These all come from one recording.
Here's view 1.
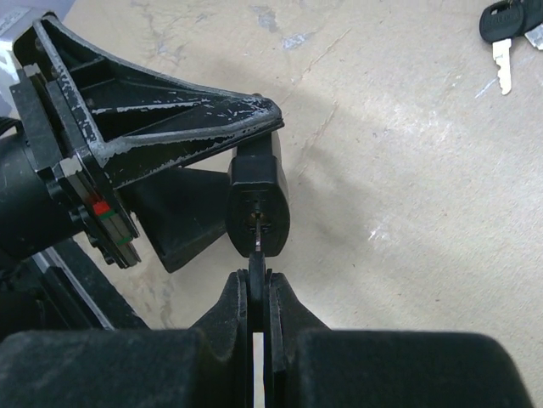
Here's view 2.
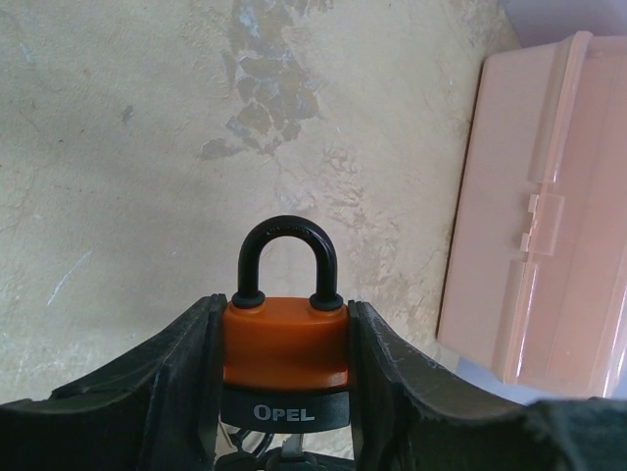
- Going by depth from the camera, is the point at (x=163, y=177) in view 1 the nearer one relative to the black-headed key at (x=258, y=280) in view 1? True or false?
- false
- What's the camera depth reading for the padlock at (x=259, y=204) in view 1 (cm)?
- About 15.9 cm.
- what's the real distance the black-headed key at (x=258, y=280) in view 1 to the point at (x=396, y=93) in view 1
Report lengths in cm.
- Looks like 17.4 cm.
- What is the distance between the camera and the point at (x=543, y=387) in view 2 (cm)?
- I'd say 50.9 cm.
